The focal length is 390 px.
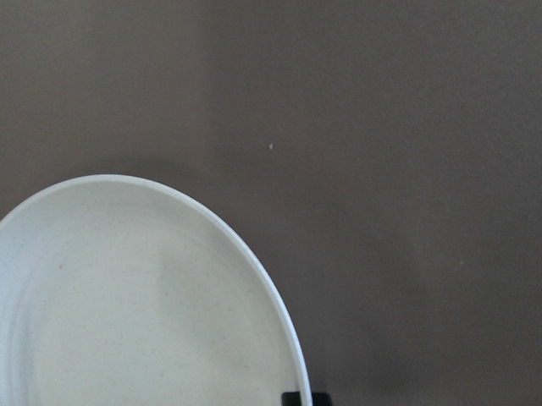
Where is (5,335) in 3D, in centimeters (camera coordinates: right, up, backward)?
(-15.2, -7.6, -22.2)

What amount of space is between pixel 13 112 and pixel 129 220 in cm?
11.5

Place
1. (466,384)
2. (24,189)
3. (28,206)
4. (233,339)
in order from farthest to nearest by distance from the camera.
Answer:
(24,189), (28,206), (233,339), (466,384)

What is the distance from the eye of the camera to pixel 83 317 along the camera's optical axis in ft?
0.690

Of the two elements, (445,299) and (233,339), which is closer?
(445,299)

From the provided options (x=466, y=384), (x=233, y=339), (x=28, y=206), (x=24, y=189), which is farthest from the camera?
(x=24, y=189)

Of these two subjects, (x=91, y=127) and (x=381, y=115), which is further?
(x=91, y=127)

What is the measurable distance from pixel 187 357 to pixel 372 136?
131 mm

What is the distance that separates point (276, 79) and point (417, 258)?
96 millimetres

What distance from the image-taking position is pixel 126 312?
19.9 cm

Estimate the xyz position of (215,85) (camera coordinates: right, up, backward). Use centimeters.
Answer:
(-2.7, 5.5, -18.5)

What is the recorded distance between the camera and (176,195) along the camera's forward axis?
6.90 inches

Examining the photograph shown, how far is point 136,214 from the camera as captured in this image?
186mm

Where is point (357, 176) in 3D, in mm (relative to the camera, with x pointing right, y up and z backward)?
(35, 11, -162)

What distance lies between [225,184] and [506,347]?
131 mm

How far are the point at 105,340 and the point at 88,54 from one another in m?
0.153

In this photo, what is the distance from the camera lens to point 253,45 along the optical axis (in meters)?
0.177

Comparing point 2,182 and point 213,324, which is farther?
point 2,182

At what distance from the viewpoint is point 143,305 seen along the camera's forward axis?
195 millimetres

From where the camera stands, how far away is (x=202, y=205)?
0.574 feet

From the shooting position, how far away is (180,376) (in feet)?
0.611

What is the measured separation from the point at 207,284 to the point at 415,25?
0.457 ft

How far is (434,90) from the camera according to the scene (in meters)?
0.151
